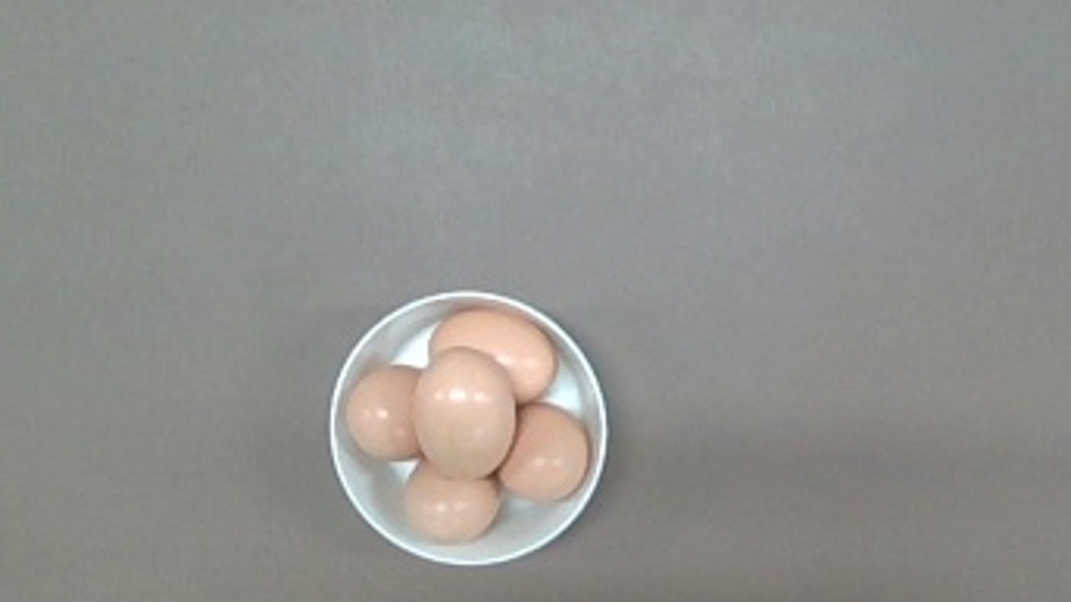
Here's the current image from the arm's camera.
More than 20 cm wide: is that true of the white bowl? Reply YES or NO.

NO.

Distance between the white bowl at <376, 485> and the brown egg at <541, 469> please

7.7 cm.

